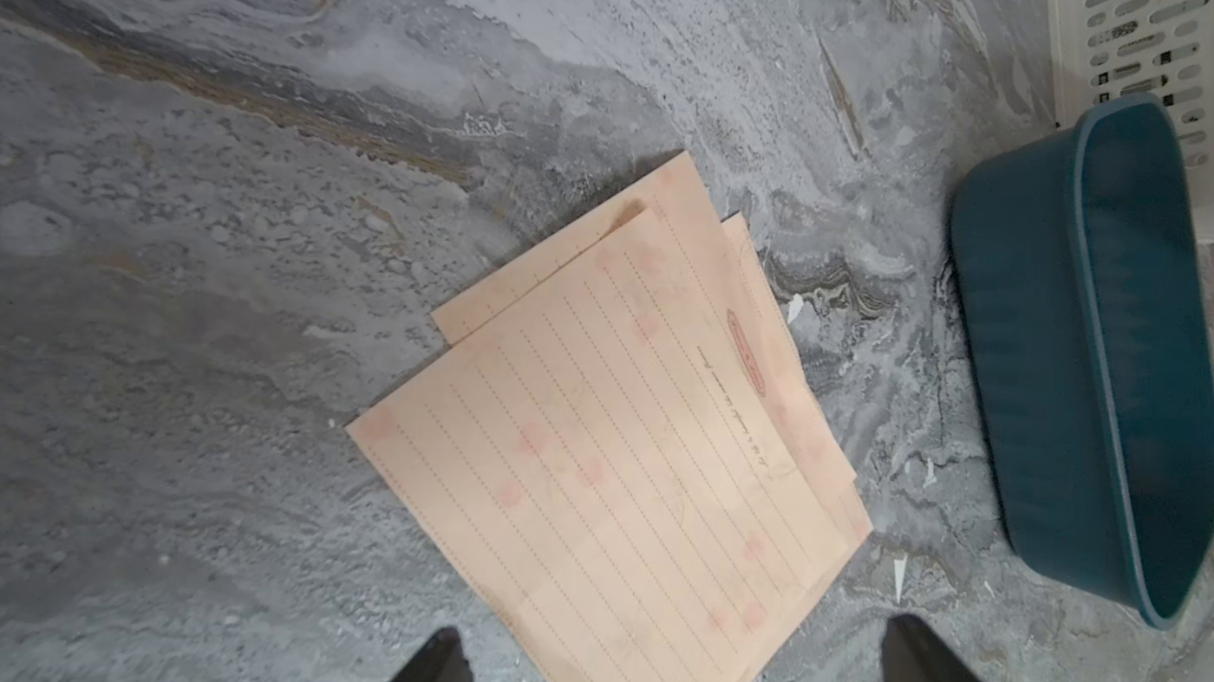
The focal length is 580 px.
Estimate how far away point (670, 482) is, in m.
0.195
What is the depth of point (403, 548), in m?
0.150
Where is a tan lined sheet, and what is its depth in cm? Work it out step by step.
Location: (591, 464)
Opposite edges: (500, 614), (763, 408)
Size in pixels = √((763 − 500)² + (614 − 408)²) = 334 px
Real size ≈ 10.8 cm
Distance from the camera = focal length × real size ÷ size in pixels = 580 × 10.8 ÷ 334 = 18.8 cm
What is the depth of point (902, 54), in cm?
28.9
